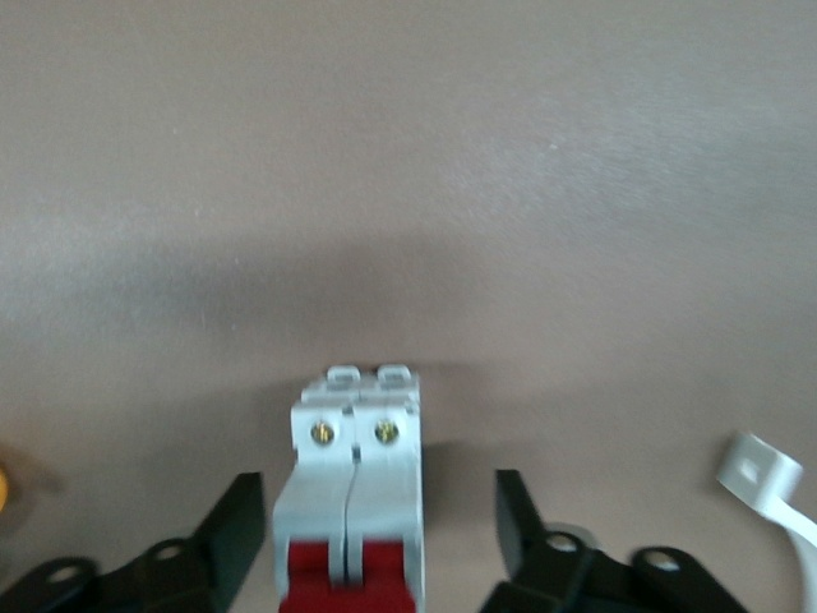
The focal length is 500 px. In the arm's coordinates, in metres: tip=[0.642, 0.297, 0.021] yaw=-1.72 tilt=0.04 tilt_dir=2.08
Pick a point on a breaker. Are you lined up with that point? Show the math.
Breaker: at (347, 514)
Spot straight below the gripper: (379, 488)
Error right in the picture ≈ -0.003 m
Error up in the picture ≈ 0.018 m, ignoring height (the point only appears below the landing spot because of the viewpoint)
Picture right, in the arm's axes = (cos(yaw), sin(yaw)) = (cos(-1.72), sin(-1.72)) = (-0.149, -0.989)
Picture up, in the arm's axes = (-sin(yaw), cos(yaw)) = (0.989, -0.149)
Move = error right · picture right + error up · picture up = -0.003 · (-0.149, -0.989) + 0.018 · (0.989, -0.149) = (0.018, 0.000) m
Target = tip + move = (0.642, 0.297) + (0.018, 0.000) = (0.660, 0.297) m
Length of the move = √(0.018² + 0.000²) = 0.018 m
Lined up (within 0.02 m)? 0.018 < 0.02, so yes
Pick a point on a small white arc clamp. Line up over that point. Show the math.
Small white arc clamp: at (758, 473)
Spot straight below the gripper: (379, 488)
Error right in the picture ≈ 0.128 m
Error up in the picture ≈ 0.002 m
Picture right, in the arm's axes = (cos(yaw), sin(yaw)) = (cos(-1.72), sin(-1.72)) = (-0.149, -0.989)
Picture up, in the arm's axes = (-sin(yaw), cos(yaw)) = (0.989, -0.149)
Move = error right · picture right + error up · picture up = 0.128 · (-0.149, -0.989) + 0.002 · (0.989, -0.149) = (-0.017, -0.127) m
Target = tip + move = (0.642, 0.297) + (-0.017, -0.127) = (0.625, 0.170) m
Length of the move = √((-0.017)² + (-0.127)²) = 0.128 m
Lined up before moving (within 0.02 m)? 0.128 ≥ 0.02, so no
